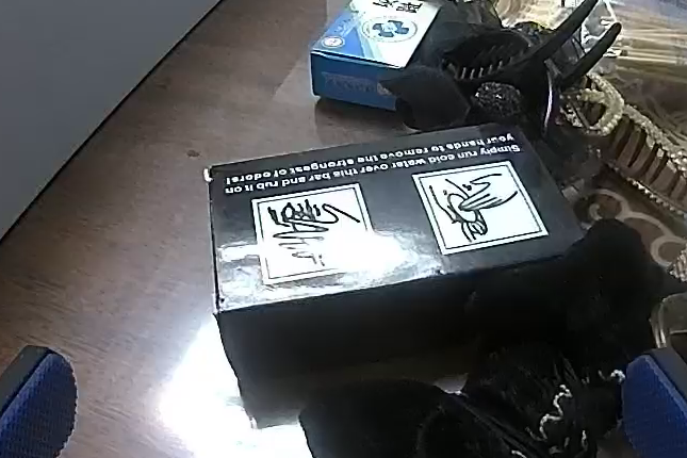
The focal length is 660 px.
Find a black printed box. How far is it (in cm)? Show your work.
Pixel: (345, 256)
Endpoints: (215, 279), (572, 213)
Size in pixels = sqrt((572 - 215)**2 + (279 - 213)**2) = 363 px
Real size ~ 9.7 cm
Depth = focal length * real size / size in pixels = 660 * 9.7 / 363 = 17.6 cm
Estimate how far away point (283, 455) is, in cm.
16.3
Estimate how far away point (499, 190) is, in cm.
18.3
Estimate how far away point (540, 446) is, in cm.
13.2
